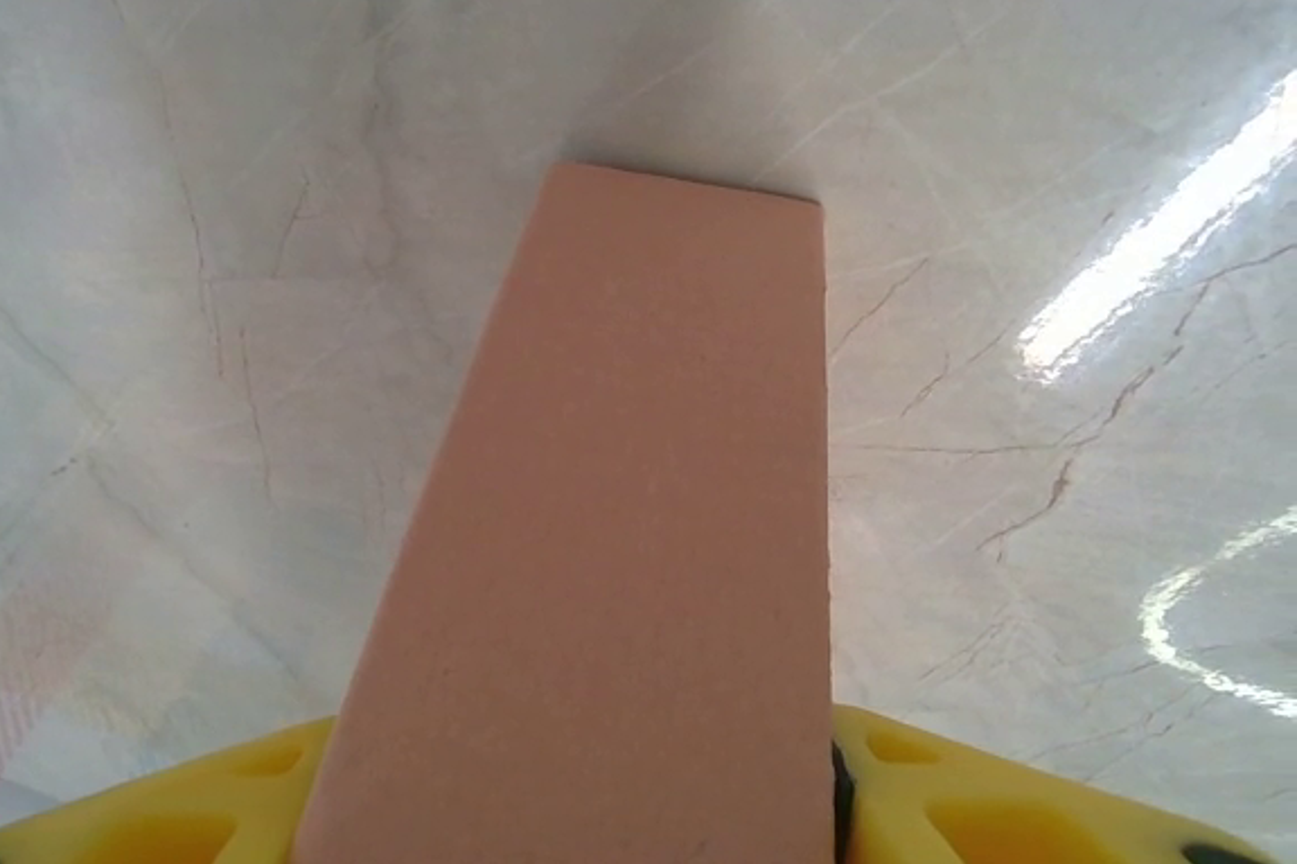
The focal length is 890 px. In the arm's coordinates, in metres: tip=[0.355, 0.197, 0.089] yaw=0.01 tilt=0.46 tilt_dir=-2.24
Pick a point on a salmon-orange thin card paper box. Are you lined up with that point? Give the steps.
Salmon-orange thin card paper box: pixel (578, 756)
Where the gripper would land: (716, 299)
Error right in the image ≈ 0.003 m
Error up in the image ≈ 0.024 m (measured parallel to the ground, though from here the point appears below the landing spot)
Image right, in the arm's axes = (cos(yaw), sin(yaw)) = (cos(0.01), sin(0.01)) = (1.000, 0.010)
Image up, in the arm's axes = (-sin(yaw), cos(yaw)) = (-0.010, 1.000)
Move = error right * image right + error up * image up = 0.003 * (1.000, 0.010) + 0.024 * (-0.010, 1.000) = (0.003, 0.024) m
New position = tip + move = (0.355, 0.197) + (0.003, 0.024) = (0.358, 0.221) m
Length of the move = sqrt(0.003^2 + 0.024^2) = 0.024 m
Lined up (within 0.02 m)? 0.024 >= 0.02, so no
